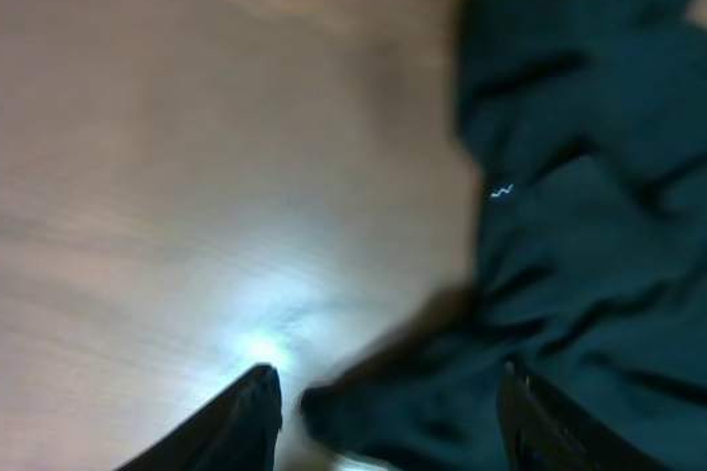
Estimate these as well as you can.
[request] What is the depth value of the black fabric located at (637,129)?
[reply] 13.2 in.
[request] Sideways, where's the black fabric located at (637,129) compared to the fingertips?
[reply] Right: 7.6 in.
